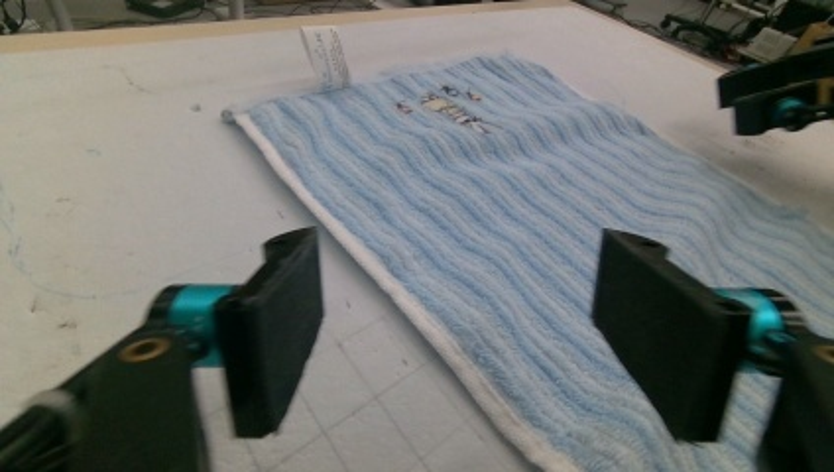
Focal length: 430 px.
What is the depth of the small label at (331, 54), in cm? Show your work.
Physical size ≈ 2.2 cm
Endpoints: (312, 61), (344, 50)
Size in pixels = sqrt((344 - 312)^2 + (61 - 50)^2) = 34 px
Depth = focal length * physical size / size in pixels = 430 * 2.2 / 34 = 27.8 cm
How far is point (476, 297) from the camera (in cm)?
17.9
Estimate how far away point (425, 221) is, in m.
0.208
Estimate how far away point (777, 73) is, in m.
0.281
